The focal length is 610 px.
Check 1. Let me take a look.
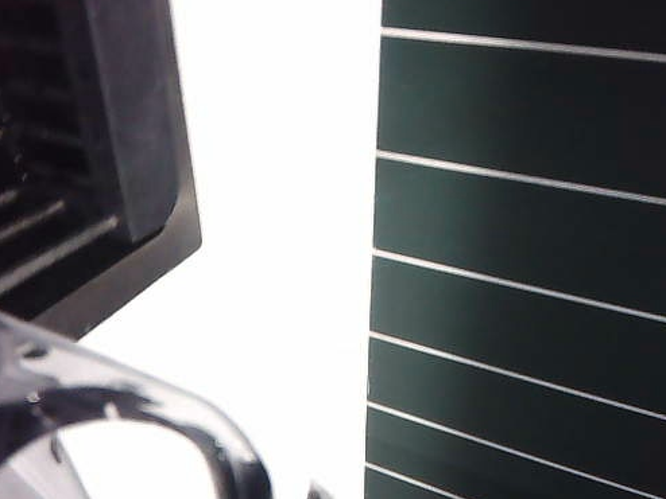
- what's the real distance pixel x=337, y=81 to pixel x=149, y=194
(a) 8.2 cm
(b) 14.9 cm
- b
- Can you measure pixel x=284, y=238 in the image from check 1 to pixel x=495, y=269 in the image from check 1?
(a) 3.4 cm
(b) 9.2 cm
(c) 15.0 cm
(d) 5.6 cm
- c
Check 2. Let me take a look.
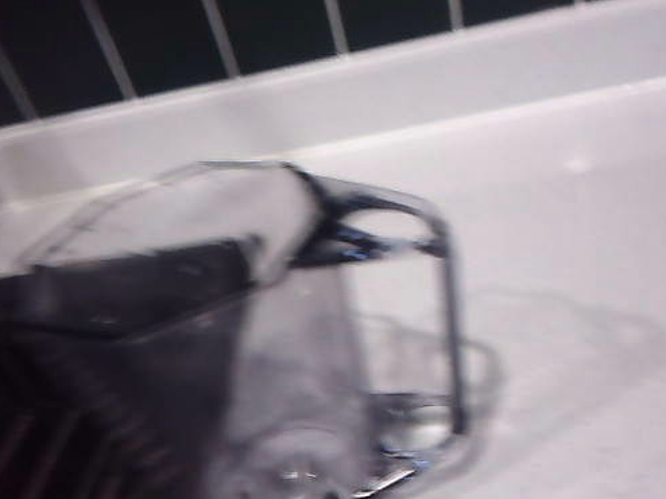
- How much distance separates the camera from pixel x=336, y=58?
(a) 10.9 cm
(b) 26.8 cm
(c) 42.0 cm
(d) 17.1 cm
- c
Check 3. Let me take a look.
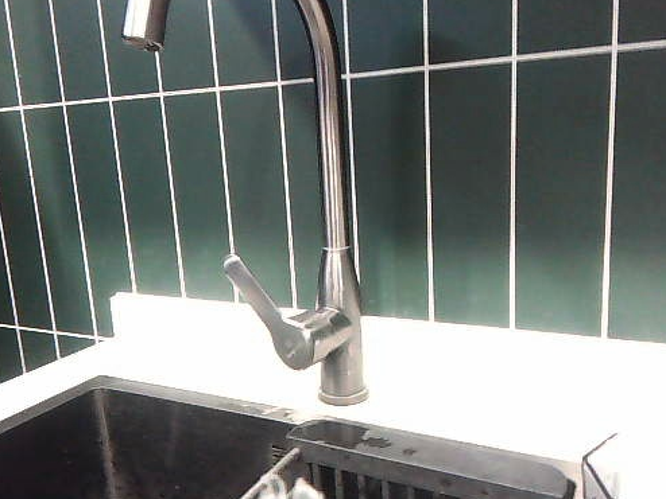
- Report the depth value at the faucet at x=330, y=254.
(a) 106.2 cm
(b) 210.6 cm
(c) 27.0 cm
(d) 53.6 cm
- d
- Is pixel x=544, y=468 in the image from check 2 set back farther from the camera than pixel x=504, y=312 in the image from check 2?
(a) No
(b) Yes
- a
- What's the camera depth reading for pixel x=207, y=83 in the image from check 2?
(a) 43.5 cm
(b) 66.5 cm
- a
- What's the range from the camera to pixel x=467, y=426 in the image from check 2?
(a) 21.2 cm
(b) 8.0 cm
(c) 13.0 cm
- a
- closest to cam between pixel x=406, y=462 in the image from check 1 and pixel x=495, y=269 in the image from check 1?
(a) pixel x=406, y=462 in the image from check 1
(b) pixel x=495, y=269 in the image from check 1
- b
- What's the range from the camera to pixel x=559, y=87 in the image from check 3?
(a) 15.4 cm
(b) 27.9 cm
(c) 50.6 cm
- c
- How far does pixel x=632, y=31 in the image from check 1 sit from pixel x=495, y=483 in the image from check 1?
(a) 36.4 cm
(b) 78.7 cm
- a
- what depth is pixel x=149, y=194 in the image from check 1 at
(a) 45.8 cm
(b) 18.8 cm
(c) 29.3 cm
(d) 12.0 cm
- c
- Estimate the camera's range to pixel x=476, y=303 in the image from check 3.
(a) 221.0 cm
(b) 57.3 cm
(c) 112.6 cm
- b
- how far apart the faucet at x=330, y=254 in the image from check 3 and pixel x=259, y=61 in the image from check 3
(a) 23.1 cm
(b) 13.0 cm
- a
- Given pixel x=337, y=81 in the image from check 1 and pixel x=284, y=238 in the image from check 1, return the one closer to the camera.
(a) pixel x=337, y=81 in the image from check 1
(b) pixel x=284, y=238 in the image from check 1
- a
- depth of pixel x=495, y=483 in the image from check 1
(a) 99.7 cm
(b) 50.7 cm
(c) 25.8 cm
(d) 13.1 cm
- b
